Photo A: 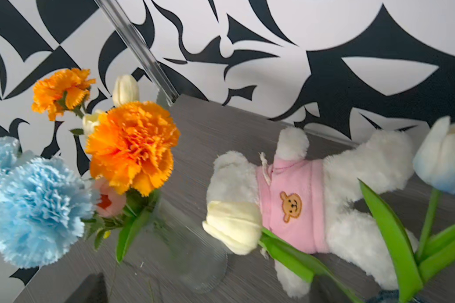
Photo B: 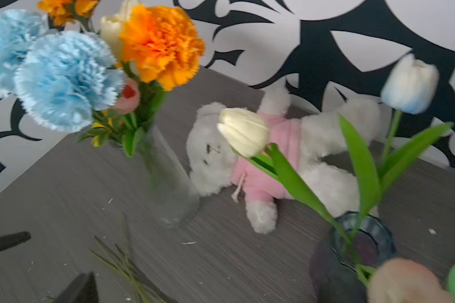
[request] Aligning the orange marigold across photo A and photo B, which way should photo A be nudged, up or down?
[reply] up
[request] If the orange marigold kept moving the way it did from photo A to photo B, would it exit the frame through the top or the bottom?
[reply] the top
